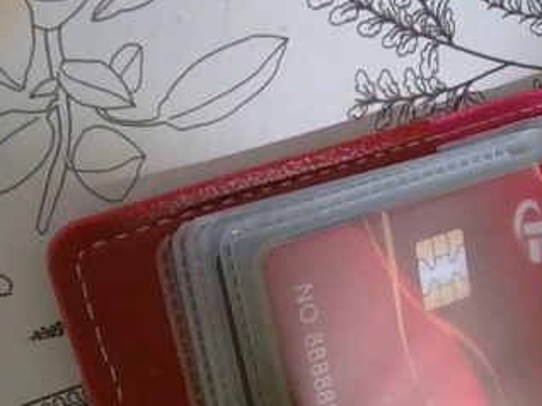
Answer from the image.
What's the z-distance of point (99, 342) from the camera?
The distance between the lens and point (99, 342) is 8.6 cm.
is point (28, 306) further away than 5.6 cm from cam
Yes
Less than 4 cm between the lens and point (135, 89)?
No
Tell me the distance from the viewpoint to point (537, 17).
From the viewpoint of this photo, point (537, 17) is 10.9 cm away.
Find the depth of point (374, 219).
From where the picture was taken, point (374, 219) is about 9.1 cm away.
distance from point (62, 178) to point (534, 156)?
Measured point to point, point (62, 178) and point (534, 156) are 6.9 cm apart.
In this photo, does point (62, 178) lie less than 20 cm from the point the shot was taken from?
Yes
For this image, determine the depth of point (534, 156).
Measured from the camera, point (534, 156) is 10.2 cm away.
